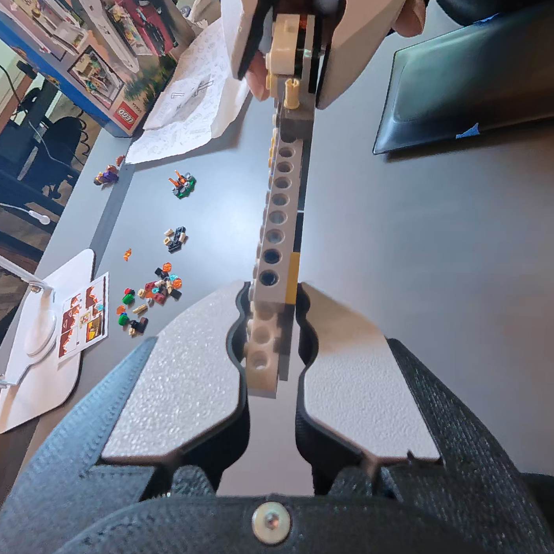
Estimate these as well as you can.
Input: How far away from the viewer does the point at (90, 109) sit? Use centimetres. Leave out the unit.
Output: 54.2
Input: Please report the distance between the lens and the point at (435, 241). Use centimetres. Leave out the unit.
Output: 21.2
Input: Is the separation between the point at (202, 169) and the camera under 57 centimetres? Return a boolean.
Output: True
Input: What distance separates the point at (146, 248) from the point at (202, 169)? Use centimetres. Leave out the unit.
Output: 11.8
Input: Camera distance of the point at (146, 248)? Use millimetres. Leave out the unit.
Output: 388
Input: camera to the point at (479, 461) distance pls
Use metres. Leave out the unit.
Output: 0.060
